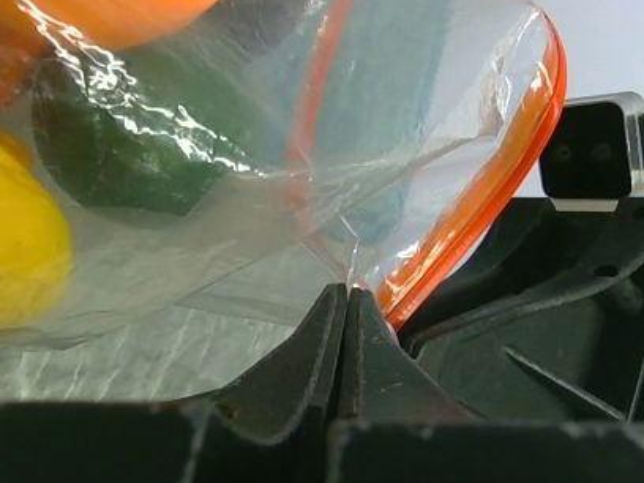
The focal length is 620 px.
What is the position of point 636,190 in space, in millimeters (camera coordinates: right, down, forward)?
(129, -21, 242)

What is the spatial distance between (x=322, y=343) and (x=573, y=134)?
192mm

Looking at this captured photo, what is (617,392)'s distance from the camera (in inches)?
7.27

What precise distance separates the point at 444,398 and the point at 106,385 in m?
0.289

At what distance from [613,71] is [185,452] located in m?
0.800

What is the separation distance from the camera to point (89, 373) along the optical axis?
0.322m

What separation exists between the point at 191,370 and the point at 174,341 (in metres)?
0.034

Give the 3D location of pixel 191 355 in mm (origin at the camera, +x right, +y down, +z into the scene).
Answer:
(-83, 73, 407)

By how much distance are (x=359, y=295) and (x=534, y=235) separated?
0.378 feet

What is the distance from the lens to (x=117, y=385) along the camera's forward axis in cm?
34.4

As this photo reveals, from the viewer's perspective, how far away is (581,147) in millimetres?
251

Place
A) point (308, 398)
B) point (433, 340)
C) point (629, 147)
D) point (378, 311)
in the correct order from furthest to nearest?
point (629, 147) > point (433, 340) > point (378, 311) > point (308, 398)

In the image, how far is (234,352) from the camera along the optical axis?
1.518 feet

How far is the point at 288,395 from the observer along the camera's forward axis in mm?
84

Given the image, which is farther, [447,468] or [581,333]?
[581,333]

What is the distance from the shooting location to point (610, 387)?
0.612 feet

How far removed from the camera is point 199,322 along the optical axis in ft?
1.340

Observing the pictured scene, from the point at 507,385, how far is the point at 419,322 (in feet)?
0.101

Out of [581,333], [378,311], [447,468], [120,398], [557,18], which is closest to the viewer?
[447,468]

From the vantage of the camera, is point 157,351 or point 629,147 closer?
point 629,147

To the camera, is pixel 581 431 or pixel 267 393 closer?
pixel 581 431

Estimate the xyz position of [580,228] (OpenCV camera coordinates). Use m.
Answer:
(0.098, -0.005, 0.227)

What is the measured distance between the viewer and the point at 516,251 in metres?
0.216
